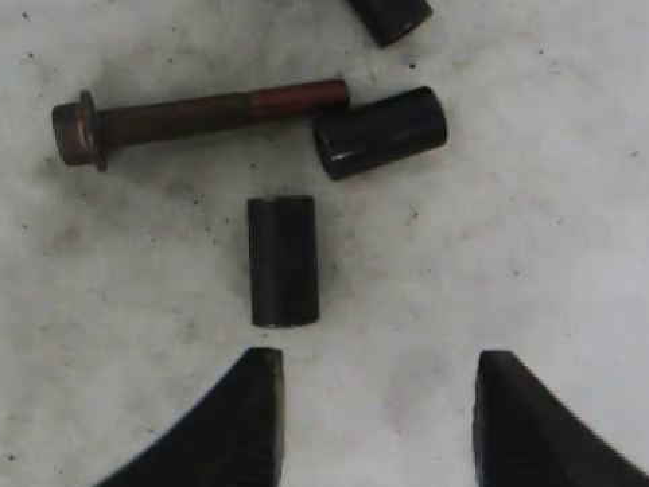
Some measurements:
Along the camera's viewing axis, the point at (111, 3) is 173 millimeters out.
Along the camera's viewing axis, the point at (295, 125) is 181 millimeters out.
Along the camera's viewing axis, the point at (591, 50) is 194 millimeters out.
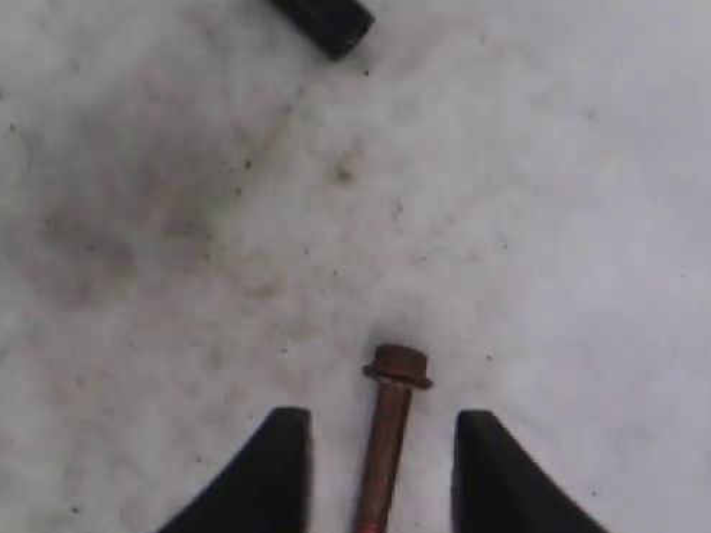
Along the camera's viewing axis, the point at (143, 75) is 198 millimeters out.
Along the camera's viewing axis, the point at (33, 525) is 190 millimeters out.
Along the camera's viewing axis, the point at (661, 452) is 226 millimeters out.
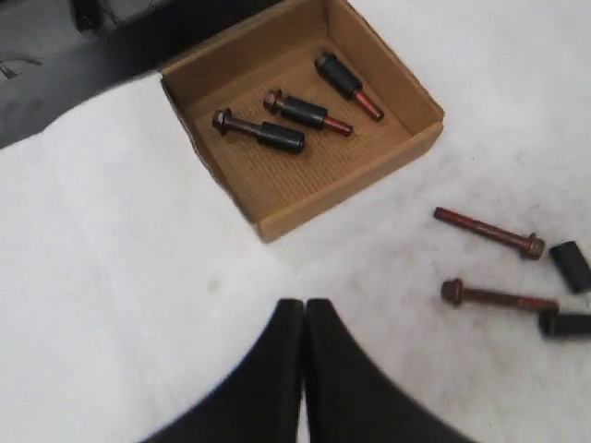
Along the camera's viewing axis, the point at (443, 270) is 319 millimeters out.
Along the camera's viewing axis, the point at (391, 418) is 66 millimeters out.
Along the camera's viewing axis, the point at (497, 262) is 321 millimeters out.
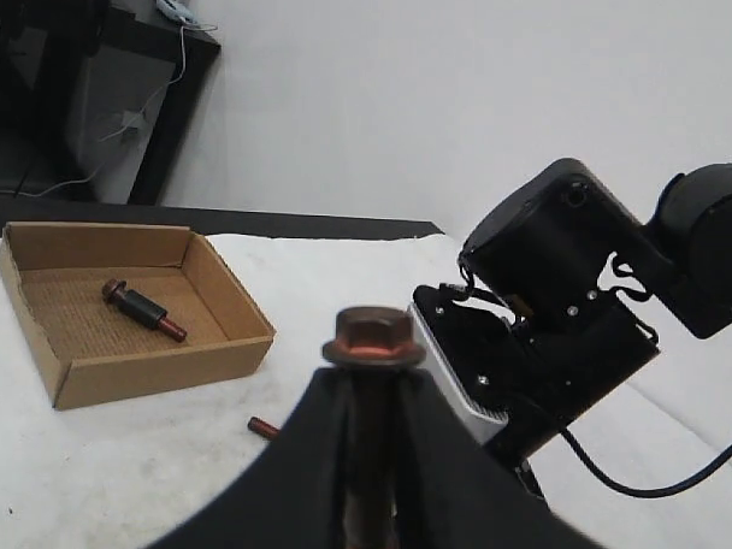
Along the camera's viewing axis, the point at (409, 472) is 92 millimeters out.
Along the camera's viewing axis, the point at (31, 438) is 351 millimeters out.
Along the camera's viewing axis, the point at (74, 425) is 371 millimeters out.
